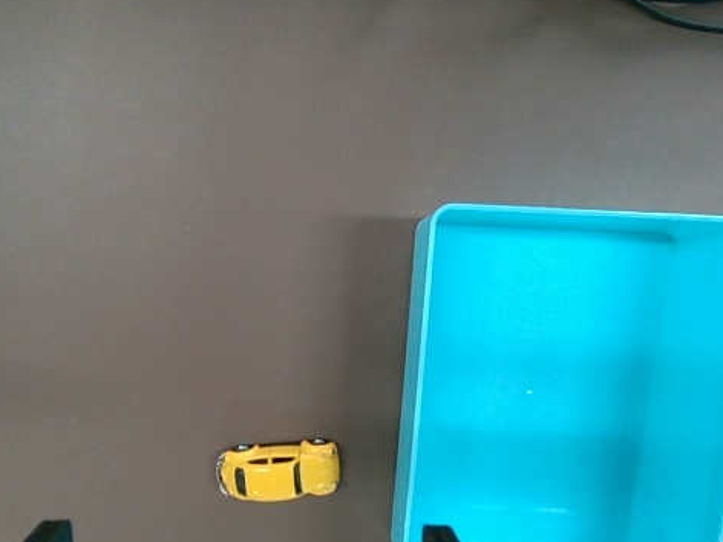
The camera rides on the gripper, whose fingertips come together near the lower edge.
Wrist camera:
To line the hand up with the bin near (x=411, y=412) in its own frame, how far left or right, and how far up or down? Move 10.2 cm to the right and 3.9 cm down.
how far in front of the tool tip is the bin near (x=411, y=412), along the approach 27.3 cm ahead.
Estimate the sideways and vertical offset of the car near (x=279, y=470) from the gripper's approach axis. The in-plane displacement from the gripper axis to the car near (x=279, y=470) amounts to 0.4 cm to the right and 10.6 cm down.
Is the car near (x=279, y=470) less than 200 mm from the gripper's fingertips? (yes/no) No.
